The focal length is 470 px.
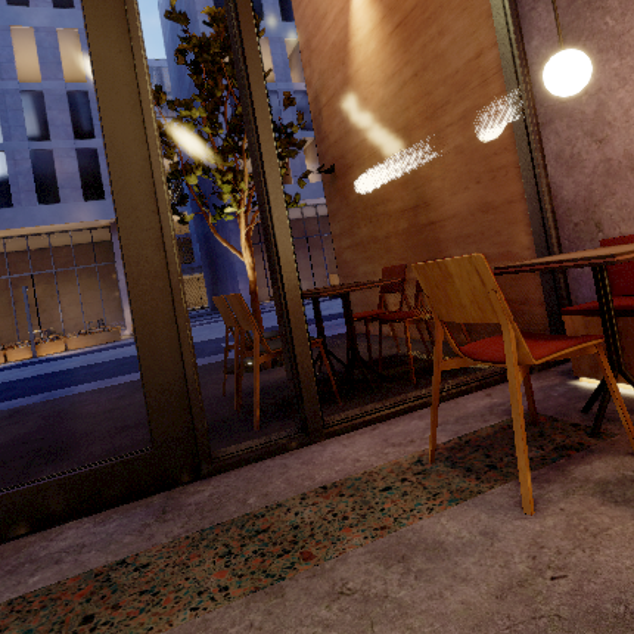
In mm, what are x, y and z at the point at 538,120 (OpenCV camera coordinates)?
(1572, -1399, 3128)

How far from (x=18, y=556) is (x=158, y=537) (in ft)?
1.85

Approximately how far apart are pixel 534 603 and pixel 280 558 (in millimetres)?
764

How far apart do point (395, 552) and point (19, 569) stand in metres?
1.38

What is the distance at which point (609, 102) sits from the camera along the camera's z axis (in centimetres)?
264

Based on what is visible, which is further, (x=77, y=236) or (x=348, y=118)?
(x=77, y=236)

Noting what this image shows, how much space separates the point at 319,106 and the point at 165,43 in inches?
1587

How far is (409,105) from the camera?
4.47 metres

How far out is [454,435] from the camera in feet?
7.68

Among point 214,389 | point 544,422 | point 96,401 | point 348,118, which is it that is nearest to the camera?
point 544,422

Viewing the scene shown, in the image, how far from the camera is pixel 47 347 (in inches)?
785

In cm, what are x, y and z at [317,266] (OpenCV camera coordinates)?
(13, -416, 3654)

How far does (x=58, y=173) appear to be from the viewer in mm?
23264

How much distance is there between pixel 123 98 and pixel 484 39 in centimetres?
277

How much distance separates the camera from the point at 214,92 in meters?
4.60

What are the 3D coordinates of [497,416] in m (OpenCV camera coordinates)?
(0.94, 0.50, 2.48)

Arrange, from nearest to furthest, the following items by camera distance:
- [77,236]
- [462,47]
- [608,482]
[608,482] → [462,47] → [77,236]

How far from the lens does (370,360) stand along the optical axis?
405 centimetres

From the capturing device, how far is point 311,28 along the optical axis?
613 centimetres

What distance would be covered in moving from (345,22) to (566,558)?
5.75 meters

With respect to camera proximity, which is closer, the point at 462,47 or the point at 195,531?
the point at 195,531

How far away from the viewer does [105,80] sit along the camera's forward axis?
2.21m

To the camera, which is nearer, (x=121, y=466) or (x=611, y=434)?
(x=611, y=434)
